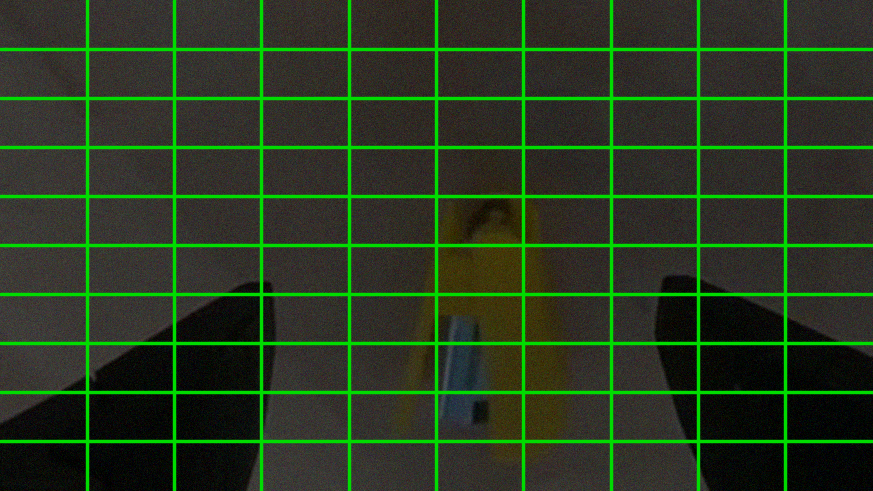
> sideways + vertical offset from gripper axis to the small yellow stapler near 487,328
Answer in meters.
0.003 m right and 0.003 m down, then it's aligned.
